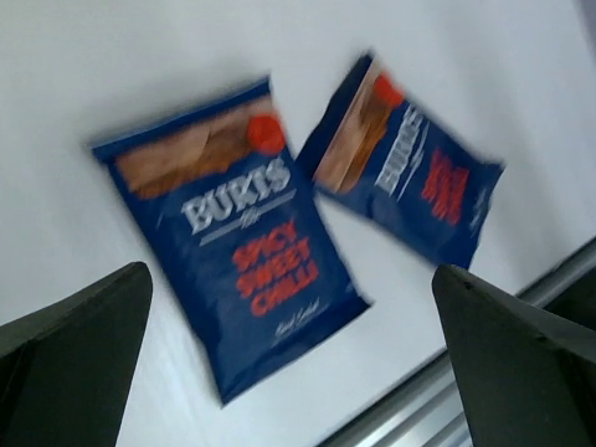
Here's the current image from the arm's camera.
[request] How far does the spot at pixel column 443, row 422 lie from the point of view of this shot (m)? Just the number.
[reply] 0.429
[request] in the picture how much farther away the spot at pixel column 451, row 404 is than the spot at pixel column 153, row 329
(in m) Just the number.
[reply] 0.115
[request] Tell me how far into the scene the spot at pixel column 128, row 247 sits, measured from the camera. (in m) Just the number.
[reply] 0.317
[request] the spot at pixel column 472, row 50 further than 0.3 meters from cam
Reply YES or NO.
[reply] YES
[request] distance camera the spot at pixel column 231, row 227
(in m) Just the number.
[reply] 0.327
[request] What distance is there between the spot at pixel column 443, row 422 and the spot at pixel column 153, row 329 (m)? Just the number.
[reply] 0.271
